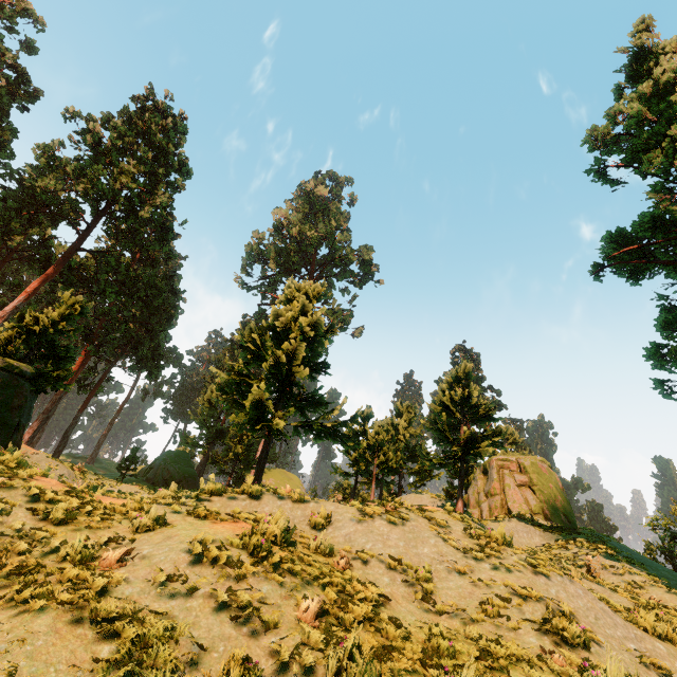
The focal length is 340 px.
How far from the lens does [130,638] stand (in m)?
3.68

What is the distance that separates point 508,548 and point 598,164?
49.0 ft

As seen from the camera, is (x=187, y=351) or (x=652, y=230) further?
(x=187, y=351)

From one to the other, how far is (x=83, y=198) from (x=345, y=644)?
29987 millimetres

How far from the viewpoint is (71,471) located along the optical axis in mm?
22781

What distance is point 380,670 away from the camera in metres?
3.84

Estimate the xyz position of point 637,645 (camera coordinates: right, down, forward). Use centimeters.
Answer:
(591, 607, 669)

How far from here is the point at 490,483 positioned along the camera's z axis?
20.2 m

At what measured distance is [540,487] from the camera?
19.1 metres

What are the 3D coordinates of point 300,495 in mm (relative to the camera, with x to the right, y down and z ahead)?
(-1059, 4430, 9547)

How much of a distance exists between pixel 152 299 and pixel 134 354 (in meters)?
6.51

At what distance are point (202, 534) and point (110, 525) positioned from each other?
2.11 meters

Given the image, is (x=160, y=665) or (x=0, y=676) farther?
(x=160, y=665)

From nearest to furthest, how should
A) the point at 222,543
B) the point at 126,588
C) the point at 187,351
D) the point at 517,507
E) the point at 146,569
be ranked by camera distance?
1. the point at 126,588
2. the point at 146,569
3. the point at 222,543
4. the point at 517,507
5. the point at 187,351

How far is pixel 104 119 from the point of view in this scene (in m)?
27.3

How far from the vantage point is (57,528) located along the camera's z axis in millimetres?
6027

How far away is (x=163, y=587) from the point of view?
4527 millimetres

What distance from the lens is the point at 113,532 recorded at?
6.20 m

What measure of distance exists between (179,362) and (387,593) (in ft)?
230

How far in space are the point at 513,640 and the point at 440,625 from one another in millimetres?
1493

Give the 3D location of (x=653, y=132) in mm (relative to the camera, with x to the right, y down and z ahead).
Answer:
(12493, -8167, 13438)

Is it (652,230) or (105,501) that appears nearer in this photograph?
(105,501)

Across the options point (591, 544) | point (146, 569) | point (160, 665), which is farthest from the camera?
point (591, 544)
